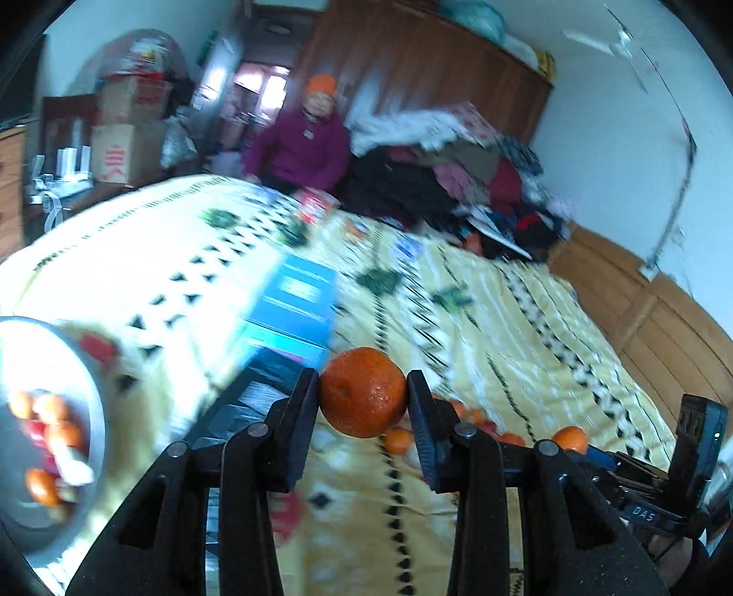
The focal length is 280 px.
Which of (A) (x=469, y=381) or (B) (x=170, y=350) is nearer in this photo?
(B) (x=170, y=350)

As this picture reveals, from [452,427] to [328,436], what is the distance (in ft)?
0.943

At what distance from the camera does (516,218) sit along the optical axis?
143.9 cm

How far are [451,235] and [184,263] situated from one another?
4.562ft

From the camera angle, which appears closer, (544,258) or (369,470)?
(369,470)

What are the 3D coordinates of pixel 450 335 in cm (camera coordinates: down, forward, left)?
(7.6, 67.9, -20.9)

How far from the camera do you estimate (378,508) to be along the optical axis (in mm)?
260

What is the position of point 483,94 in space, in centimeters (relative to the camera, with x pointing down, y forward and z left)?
(-160.4, 155.9, -89.0)

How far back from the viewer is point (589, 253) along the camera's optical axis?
1113 mm

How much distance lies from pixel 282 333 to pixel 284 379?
4.2cm

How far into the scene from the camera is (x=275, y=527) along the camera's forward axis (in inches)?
7.13

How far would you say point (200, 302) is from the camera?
42.0 centimetres

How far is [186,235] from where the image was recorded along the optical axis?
568 mm

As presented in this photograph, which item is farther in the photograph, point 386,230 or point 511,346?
point 386,230

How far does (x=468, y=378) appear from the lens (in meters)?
0.561

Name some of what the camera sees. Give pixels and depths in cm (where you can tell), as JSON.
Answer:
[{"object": "blue carton", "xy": [293, 307], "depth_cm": 28.0}, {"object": "yellow bedspread", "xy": [481, 321], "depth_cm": 82.2}, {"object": "metal bowl", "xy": [90, 394]}, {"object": "orange tangerine", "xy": [362, 390], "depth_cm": 10.1}]

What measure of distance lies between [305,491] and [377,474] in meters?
0.091

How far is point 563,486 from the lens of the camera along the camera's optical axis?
48 mm
